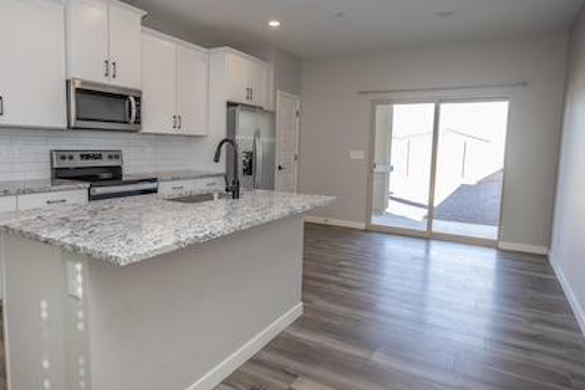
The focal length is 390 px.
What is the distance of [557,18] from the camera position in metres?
4.31

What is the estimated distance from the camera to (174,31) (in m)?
4.58

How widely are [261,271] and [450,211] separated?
450 centimetres

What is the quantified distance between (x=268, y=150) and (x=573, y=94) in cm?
347

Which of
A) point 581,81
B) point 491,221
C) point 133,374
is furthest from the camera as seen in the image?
point 491,221

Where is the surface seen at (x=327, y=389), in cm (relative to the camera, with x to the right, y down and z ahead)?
(17, 101, 209)

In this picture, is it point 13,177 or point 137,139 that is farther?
point 137,139

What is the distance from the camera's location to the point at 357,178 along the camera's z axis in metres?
6.07

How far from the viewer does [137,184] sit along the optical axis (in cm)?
353

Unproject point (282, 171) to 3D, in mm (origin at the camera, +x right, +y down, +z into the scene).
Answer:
(-185, -378, 6017)

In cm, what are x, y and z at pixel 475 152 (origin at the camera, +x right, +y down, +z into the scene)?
(246, -60, 545)

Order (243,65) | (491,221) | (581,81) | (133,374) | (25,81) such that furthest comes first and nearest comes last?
(491,221) > (243,65) > (581,81) > (25,81) > (133,374)

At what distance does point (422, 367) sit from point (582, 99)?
286cm

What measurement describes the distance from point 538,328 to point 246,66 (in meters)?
4.09

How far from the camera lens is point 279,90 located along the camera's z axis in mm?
5713

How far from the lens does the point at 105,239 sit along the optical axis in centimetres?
129

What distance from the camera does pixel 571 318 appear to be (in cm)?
314

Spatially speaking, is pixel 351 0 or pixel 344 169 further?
pixel 344 169

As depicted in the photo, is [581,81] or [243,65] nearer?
[581,81]

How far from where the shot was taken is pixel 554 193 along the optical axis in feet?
15.9

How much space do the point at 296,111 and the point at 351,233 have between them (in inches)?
84.0

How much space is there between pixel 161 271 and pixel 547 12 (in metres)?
4.60

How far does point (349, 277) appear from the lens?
3.83 m
